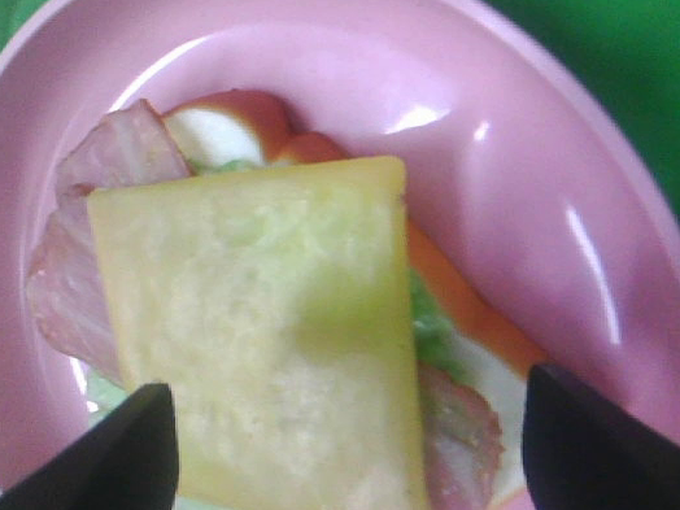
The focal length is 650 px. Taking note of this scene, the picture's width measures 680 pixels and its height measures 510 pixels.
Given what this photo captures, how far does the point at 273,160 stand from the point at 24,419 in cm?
12.7

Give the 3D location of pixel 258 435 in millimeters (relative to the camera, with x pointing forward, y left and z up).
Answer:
(159, 20, -44)

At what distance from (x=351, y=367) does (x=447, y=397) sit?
0.073 feet

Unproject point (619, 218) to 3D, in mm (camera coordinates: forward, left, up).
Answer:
(126, -54, 7)

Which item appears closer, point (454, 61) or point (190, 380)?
point (454, 61)

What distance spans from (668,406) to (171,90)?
0.465 feet

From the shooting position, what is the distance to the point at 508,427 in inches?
5.81

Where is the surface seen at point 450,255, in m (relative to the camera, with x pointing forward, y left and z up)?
(0.161, -0.028, 0.000)

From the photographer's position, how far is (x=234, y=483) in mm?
166

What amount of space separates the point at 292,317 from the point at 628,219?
2.87 inches

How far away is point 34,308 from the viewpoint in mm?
184

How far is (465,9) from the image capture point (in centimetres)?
11.9

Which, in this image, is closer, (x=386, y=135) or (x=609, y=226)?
(x=609, y=226)

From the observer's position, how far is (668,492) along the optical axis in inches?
3.04

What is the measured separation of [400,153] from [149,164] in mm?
62

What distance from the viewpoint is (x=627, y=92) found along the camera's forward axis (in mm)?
142

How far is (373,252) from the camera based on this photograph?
0.454 feet

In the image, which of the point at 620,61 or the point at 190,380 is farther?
the point at 190,380

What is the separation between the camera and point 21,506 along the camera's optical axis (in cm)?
7.8

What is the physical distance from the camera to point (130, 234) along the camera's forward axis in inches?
6.47

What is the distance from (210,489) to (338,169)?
3.61 inches
